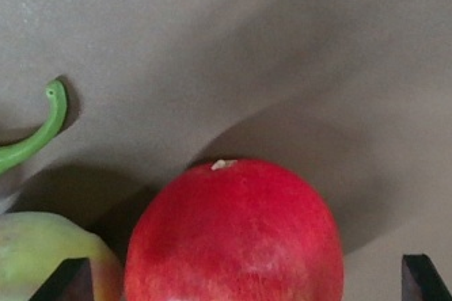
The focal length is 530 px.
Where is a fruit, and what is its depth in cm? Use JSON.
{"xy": [235, 256], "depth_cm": 15.3}
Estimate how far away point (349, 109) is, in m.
0.20
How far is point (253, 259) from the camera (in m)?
0.15
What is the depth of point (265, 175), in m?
0.18
